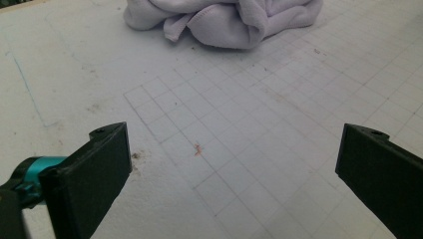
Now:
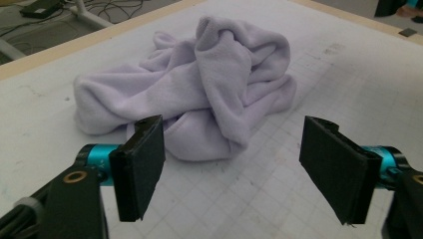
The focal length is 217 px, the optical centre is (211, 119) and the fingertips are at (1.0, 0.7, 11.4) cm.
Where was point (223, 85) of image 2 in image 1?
out of view
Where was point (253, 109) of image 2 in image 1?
[276, 18]
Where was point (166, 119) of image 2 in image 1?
[198, 10]
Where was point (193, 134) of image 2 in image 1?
[218, 21]
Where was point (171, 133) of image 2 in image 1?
[199, 17]
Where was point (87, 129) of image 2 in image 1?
[133, 23]
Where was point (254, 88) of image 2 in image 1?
[280, 1]
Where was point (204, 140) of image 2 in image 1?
[227, 28]
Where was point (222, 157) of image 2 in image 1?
[242, 48]
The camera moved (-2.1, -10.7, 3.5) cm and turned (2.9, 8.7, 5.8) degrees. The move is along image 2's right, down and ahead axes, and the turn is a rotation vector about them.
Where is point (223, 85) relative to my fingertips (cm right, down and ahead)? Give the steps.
Same point in image 1: out of view, so can't triangulate
Estimated depth ≈ 19.4 cm
Right of the camera = (x - centre x) × depth / focal length = (223 - 211) × 19.4 / 217 = 1.1 cm
Down from the camera = (y - centre y) × depth / focal length = (85 - 119) × 19.4 / 217 = -3.0 cm
Offset = (right, down, depth) - fingertips = (1.1, -3.0, 19.4) - (1.0, 0.7, 11.4) = (0.1, -3.7, 8.0) cm
Between the fingers? no
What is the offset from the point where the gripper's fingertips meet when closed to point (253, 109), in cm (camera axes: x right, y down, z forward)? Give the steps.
Same point in image 1: (276, 18)
Lens distortion: small
Without the rotation = (276, 18) rotated by (-2.9, -8.7, -5.8) degrees = (231, 30)
Disparity in y = 30 - 109 = -79 px
Pixels from centre = 30 - 119 = -89 px
Depth = (focal length × move down - pixels from centre × move ahead) / disparity = (217 × (-10.7) - (-89) × 3.5) / (-79) = (-2321.9 - (-311.5)) / (-79) = -2010.4 / (-79) = 25.4 cm
Right of the camera = (x - centre x) × depth / focal length = (253 - 211) × 25.4 / 217 = 4.9 cm
Down from the camera = (y - centre y) × depth / focal length = (109 - 119) × 25.4 / 217 = -1.2 cm
Offset = (right, down, depth) - fingertips = (4.9, -1.2, 25.4) - (1.0, 0.7, 11.4) = (3.9, -1.9, 14.0) cm
Between the fingers? no
